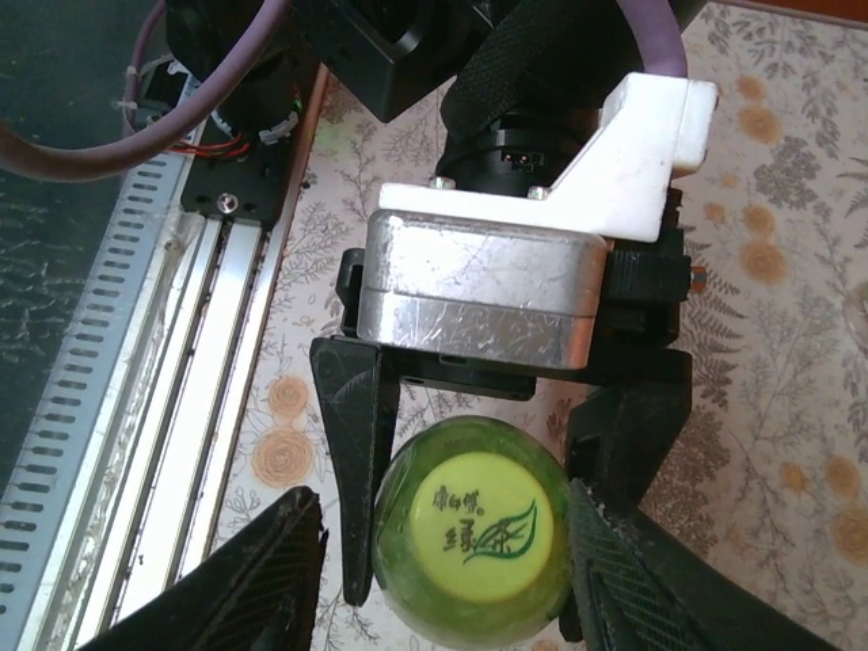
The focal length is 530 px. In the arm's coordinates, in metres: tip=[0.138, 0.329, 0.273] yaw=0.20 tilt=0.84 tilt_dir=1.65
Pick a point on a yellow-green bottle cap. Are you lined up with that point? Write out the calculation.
Yellow-green bottle cap: at (480, 514)
Spot straight below the gripper: (439, 509)
Offset right in the image ≈ 0.008 m
Offset up in the image ≈ -0.002 m
Image right, in the arm's axes = (cos(yaw), sin(yaw)) = (cos(0.20), sin(0.20)) = (0.980, 0.199)
Image up, in the arm's axes = (-sin(yaw), cos(yaw)) = (-0.199, 0.980)
Move = offset right · image right + offset up · image up = 0.008 · (0.980, 0.199) + (-0.002) · (-0.199, 0.980) = (0.008, 0.000) m
Goal = tip + move = (0.138, 0.329) + (0.008, 0.000) = (0.146, 0.329) m
Distance to move = √(0.008² + 0.000²) = 0.008 m
Lined up (within 0.02 m)? 0.008 < 0.02, so yes
